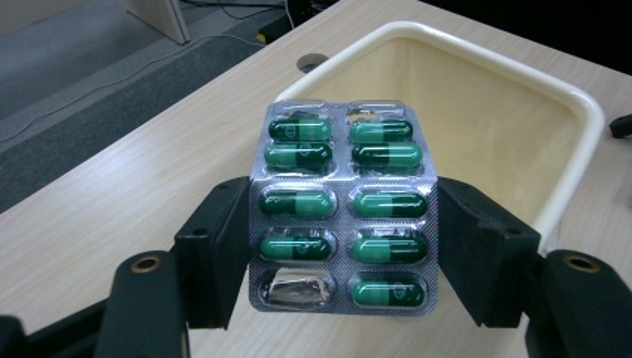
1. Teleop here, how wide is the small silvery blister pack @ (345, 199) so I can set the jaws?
approximately 5.4 cm
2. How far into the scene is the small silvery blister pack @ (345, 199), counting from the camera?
approximately 9.5 cm
